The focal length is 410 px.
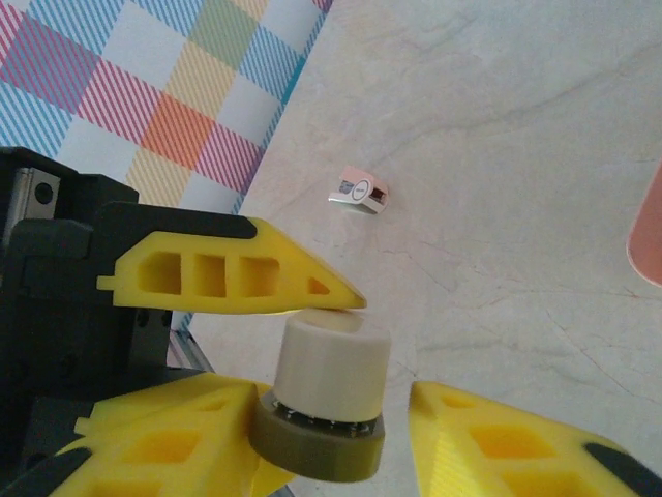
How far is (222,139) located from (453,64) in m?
0.41

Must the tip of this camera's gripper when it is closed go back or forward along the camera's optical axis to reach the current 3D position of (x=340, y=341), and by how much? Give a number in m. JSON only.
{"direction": "back", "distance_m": 0.019}

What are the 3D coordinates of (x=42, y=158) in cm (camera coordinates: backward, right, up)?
(-11.4, -8.0, 2.6)

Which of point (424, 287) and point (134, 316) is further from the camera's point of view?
point (424, 287)

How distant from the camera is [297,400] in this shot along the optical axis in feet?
0.25

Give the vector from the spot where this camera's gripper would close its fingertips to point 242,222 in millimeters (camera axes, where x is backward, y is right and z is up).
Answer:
(-12, -23, 42)

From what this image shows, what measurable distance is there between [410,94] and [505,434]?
15.74 inches

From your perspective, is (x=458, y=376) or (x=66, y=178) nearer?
(x=66, y=178)

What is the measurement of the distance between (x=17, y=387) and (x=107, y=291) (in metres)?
0.03

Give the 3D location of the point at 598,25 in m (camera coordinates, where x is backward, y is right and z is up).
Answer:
(-0.283, 0.191, 0.157)

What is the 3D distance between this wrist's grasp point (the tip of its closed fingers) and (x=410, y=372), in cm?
22.9

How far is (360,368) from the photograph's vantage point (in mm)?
75

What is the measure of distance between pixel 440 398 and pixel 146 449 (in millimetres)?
55

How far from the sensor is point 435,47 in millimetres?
410

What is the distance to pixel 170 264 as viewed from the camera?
4.10 inches

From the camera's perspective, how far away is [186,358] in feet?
1.97

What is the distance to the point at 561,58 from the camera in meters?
0.30

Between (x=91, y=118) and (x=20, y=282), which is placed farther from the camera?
(x=91, y=118)

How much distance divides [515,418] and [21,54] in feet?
2.16

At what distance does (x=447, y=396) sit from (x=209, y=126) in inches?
25.46

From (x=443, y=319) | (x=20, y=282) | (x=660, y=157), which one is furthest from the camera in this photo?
(x=443, y=319)

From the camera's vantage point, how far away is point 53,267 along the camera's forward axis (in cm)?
9.7

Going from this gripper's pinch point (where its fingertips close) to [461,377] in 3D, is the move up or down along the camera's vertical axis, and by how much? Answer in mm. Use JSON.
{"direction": "down", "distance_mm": 51}

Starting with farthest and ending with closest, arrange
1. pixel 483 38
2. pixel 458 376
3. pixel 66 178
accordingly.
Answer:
pixel 483 38 > pixel 458 376 > pixel 66 178

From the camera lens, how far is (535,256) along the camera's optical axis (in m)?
0.26

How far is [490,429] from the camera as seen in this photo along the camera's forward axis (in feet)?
0.23

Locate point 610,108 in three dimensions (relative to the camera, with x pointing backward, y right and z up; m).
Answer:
(-0.257, 0.182, 0.091)
